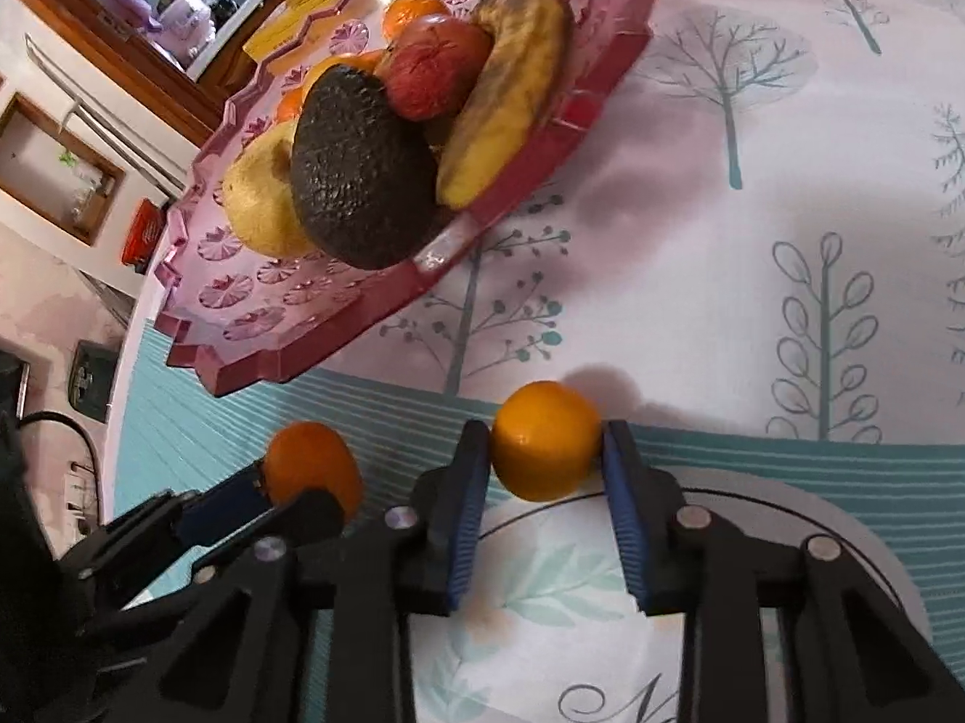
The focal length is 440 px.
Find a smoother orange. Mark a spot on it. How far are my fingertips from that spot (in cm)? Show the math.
Where the fingertips would meet: at (548, 439), depth ~ 12.9 cm
Smoother orange: at (544, 435), depth ~ 11.2 cm
Forward = object depth - fingertip depth = 11.2 - 12.9 = -1.7 cm
Right of the fingertips ~ -0.1 cm
Down from the fingertips ~ -0.6 cm
Distance = sqrt(forward**2 + right**2 + down**2) = sqrt((-1.7)**2 + (-0.1)**2 + (-0.6)**2) = 1.8 cm
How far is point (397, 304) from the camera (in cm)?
9.2
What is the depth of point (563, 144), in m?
0.09
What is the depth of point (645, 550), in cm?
7.3
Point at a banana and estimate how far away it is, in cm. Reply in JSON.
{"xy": [525, 16], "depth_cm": 13.3}
